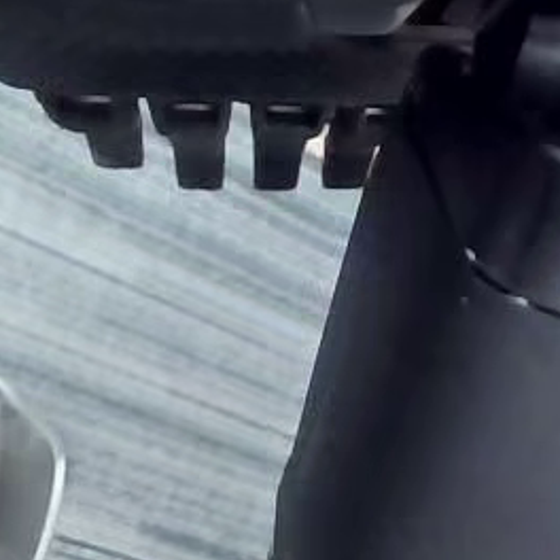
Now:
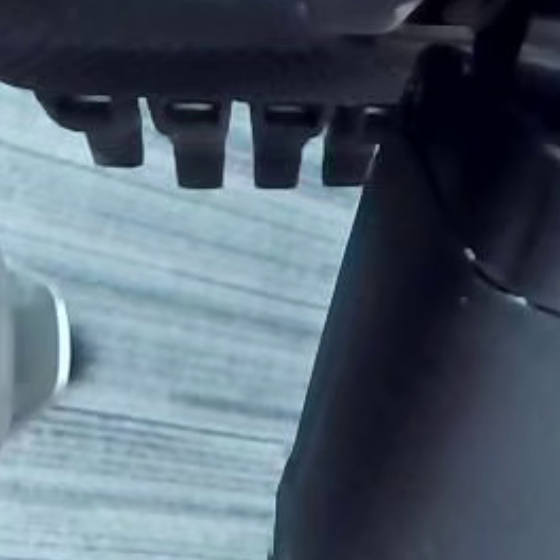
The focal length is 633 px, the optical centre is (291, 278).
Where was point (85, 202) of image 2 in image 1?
[92, 307]
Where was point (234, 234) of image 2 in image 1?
[237, 358]
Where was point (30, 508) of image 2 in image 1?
out of view
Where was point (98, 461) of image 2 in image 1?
out of view
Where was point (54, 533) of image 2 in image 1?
out of view
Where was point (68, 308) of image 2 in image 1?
[51, 415]
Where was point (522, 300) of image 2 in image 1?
on the gripper
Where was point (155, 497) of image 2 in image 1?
out of view
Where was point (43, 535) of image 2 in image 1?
out of view
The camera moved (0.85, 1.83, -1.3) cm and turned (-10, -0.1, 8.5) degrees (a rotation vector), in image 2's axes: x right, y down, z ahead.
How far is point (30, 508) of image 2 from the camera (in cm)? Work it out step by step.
Match in image 1: out of view, so can't triangulate
Depth ≈ 44.9 cm
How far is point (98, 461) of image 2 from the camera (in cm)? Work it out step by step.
Match in image 1: out of view, so can't triangulate
Depth ≈ 47.0 cm
